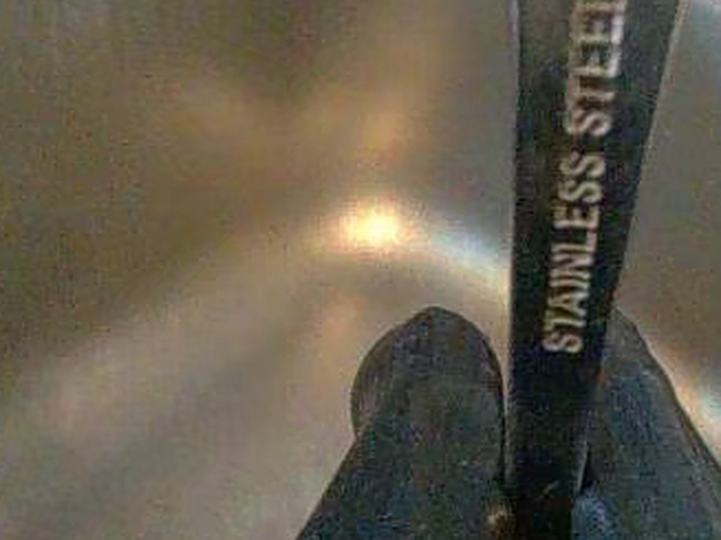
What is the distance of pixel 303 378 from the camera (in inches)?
11.64

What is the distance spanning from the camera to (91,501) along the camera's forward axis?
0.808 feet

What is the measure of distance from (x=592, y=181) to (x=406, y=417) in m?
0.025

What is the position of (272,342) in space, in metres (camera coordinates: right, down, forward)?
(-0.029, 0.024, 0.297)

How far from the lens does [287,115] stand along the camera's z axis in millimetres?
279

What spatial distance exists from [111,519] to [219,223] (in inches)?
3.70

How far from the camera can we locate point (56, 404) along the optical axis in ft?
0.818

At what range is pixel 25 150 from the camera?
209 millimetres

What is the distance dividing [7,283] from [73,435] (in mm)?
50

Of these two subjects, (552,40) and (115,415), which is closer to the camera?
(552,40)

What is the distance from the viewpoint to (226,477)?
26.6 cm

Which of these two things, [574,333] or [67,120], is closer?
[574,333]

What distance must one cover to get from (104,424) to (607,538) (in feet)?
0.717

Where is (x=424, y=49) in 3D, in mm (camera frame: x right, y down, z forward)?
(20, -70, 282)

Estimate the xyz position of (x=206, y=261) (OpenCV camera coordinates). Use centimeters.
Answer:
(-4.9, -0.3, 28.5)

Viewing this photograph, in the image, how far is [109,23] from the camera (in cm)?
21.0

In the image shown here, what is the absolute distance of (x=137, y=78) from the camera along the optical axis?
22.6 cm

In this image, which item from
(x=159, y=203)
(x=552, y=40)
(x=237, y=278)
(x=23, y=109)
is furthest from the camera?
(x=237, y=278)

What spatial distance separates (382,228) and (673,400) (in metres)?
0.252

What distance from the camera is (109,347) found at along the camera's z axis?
0.861 feet

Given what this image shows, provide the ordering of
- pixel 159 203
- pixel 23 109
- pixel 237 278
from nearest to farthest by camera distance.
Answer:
pixel 23 109
pixel 159 203
pixel 237 278

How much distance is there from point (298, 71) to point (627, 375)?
0.215m

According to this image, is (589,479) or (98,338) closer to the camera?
(589,479)
